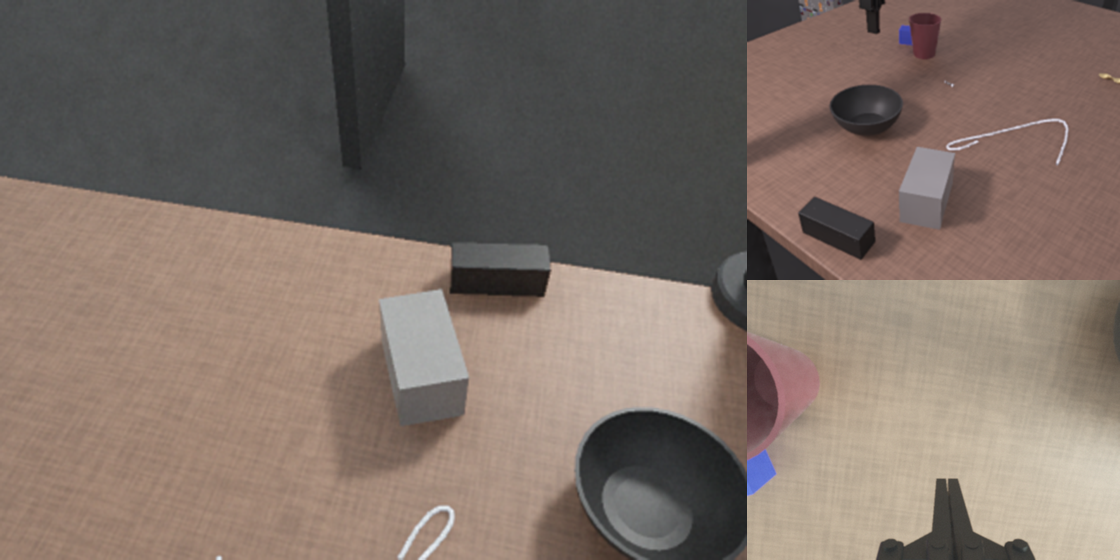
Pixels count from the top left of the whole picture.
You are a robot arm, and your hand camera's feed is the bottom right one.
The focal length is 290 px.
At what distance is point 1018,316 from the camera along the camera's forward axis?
0.20m

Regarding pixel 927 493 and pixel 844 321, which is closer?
pixel 844 321

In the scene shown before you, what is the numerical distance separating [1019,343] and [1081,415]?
0.08m

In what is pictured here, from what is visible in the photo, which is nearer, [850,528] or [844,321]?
[844,321]

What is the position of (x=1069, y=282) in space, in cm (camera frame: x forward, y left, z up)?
(20.0, -9.5, 9.7)

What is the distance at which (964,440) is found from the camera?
22.2cm

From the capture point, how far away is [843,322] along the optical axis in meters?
0.20

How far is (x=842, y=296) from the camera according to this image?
193 millimetres

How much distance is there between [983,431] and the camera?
221 mm

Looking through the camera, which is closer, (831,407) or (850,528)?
(831,407)

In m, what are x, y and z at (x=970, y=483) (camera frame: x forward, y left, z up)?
(0.230, -0.030, -0.051)

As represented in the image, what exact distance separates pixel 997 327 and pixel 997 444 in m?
0.09

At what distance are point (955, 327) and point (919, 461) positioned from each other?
104 millimetres

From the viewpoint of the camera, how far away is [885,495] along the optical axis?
0.23 m

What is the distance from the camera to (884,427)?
0.707 feet

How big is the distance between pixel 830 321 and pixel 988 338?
0.366 feet

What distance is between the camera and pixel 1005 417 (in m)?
0.22

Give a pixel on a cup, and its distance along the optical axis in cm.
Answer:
(763,392), 20.1 cm
